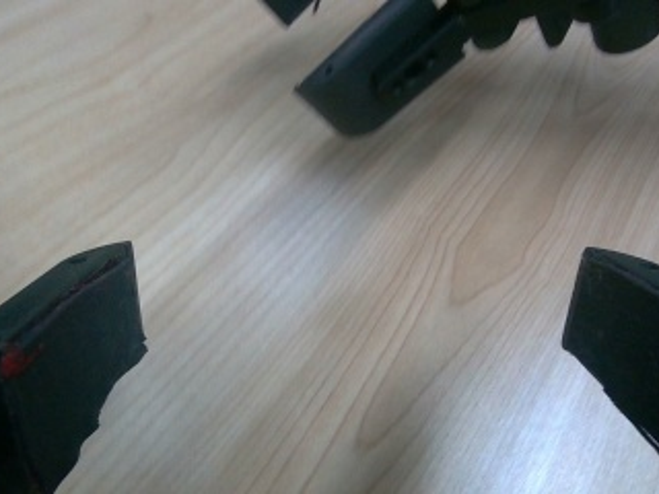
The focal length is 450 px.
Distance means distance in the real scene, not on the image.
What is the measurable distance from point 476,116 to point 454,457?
0.154 meters

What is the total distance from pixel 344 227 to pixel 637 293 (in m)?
0.110

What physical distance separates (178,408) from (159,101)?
0.477 ft

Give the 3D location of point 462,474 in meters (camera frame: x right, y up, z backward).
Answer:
(0.038, -0.065, -0.129)

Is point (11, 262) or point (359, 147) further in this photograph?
point (359, 147)

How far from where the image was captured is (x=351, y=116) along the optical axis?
129 mm

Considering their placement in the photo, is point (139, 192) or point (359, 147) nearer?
point (139, 192)

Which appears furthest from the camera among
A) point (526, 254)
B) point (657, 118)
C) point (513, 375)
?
point (657, 118)

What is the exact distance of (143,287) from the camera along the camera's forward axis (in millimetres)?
156

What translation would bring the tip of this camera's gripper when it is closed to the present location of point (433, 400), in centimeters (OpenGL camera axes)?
(2.7, -4.0, -2.7)

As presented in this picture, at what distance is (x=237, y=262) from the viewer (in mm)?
164

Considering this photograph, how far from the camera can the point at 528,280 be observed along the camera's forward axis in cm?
16.6

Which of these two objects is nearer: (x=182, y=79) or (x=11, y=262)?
(x=11, y=262)

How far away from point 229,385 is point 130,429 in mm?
31

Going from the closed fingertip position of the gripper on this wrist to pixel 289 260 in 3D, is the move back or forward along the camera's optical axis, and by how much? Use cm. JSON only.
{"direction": "forward", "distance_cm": 5.2}

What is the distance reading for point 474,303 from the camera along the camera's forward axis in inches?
6.30

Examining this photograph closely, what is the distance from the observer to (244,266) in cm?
16.3

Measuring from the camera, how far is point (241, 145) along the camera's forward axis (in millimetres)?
197

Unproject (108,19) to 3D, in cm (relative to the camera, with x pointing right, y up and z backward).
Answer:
(-12.5, 12.9, -24.6)

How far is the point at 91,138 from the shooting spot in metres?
0.194

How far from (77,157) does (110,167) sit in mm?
17

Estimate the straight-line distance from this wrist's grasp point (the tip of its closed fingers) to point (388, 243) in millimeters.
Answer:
62

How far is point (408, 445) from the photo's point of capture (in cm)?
13.3

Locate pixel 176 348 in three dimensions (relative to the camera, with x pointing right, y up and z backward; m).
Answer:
(-0.050, -0.033, -0.144)

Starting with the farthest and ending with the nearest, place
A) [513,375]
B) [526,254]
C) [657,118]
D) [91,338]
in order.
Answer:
[657,118] > [526,254] > [513,375] > [91,338]

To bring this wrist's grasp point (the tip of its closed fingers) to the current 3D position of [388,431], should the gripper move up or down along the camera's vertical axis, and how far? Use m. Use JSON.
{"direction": "down", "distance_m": 0.048}

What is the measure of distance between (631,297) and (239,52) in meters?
0.217
